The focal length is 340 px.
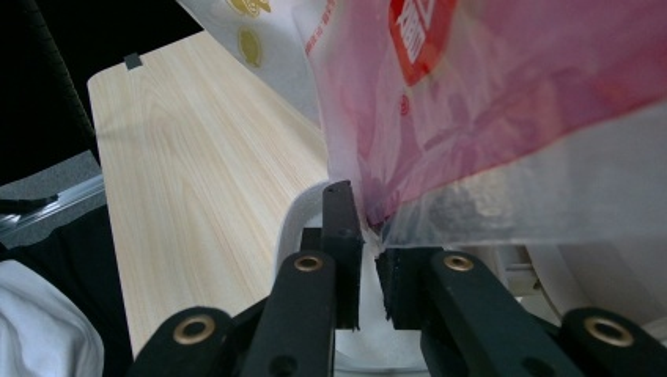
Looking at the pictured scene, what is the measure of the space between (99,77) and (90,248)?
25.5 cm

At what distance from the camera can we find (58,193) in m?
1.231

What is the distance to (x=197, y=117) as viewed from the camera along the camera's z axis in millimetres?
369

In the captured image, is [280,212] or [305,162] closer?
[280,212]

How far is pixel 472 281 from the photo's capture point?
2.58 inches

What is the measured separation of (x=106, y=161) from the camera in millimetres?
343

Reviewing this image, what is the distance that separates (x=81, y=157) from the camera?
1.357 meters

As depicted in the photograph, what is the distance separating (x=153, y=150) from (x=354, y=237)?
328 mm

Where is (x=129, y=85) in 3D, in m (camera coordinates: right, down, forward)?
(-0.264, -0.134, 0.442)

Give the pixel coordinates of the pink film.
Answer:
[490, 102]

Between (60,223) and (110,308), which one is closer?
(110,308)

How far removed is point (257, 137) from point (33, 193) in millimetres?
1391

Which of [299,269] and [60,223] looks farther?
[60,223]

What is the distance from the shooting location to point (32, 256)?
35.3 cm

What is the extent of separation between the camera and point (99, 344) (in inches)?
11.94

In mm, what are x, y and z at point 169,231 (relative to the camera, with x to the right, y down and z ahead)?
(-130, 35, 270)

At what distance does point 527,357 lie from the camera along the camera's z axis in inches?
1.89
